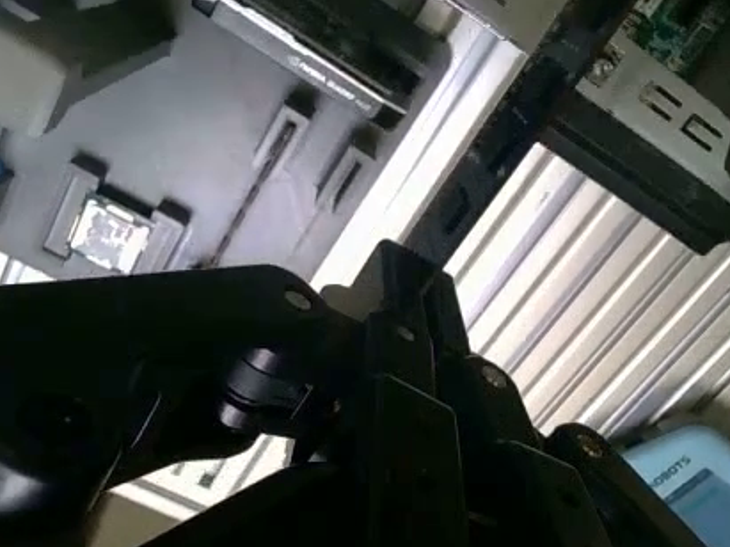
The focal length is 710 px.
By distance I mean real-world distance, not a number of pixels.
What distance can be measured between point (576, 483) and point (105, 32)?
0.254m

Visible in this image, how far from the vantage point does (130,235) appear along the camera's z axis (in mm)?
366

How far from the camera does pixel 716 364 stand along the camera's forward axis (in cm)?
41.3

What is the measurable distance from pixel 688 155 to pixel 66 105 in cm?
18.6

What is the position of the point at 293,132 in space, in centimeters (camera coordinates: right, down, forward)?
(-3.3, -6.6, 33.4)

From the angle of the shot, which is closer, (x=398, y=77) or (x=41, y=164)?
(x=398, y=77)

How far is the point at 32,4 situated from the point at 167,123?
0.248 feet

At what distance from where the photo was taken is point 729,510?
42.2 cm

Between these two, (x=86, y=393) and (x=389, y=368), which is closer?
(x=86, y=393)

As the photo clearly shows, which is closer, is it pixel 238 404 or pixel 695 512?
pixel 238 404

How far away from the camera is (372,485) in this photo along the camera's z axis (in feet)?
0.244

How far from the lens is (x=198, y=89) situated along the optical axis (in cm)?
34.4

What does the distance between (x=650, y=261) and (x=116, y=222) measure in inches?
11.29

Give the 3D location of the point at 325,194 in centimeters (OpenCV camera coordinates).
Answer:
(-1.9, -3.8, 34.9)

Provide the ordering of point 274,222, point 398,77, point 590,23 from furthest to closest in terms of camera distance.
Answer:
point 274,222, point 398,77, point 590,23

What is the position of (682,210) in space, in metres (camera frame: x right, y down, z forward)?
(0.100, -0.020, 0.220)

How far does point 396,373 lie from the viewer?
99mm

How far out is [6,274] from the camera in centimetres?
39.7

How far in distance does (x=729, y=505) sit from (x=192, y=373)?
16.89 inches

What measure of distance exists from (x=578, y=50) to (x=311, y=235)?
0.802ft

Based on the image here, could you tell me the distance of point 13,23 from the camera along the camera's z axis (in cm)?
21.1

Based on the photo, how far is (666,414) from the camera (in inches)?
16.89

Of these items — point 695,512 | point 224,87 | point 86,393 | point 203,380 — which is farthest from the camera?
point 695,512
